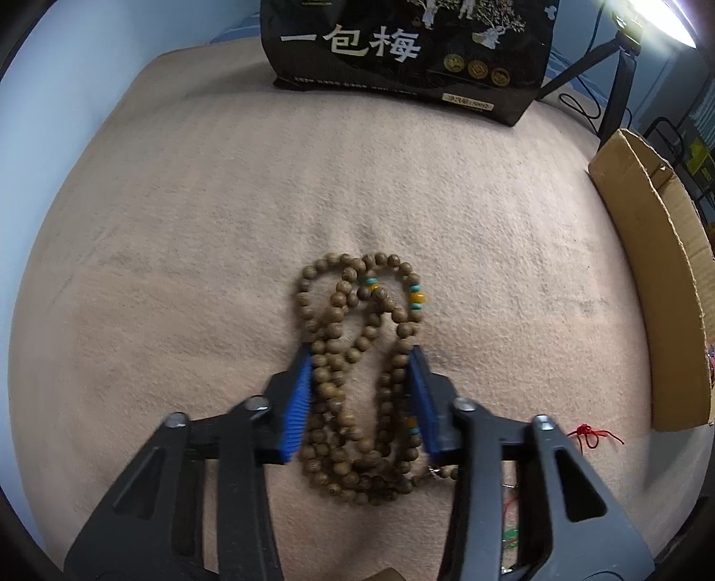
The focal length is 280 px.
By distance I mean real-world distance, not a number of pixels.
Straight-line distance, pixel (286, 372) to pixel (378, 306): 5.0 centimeters.
The z-distance from the camera to pixel (378, 306) is 12.1 centimeters.
Looking at pixel (286, 372) and pixel (578, 329), the one further back is pixel (578, 329).
The direct distance between pixel (422, 215) and pixel (435, 406) works out to 10.3 centimeters.
Pixel (422, 215) is at a depth of 14.5 centimeters.
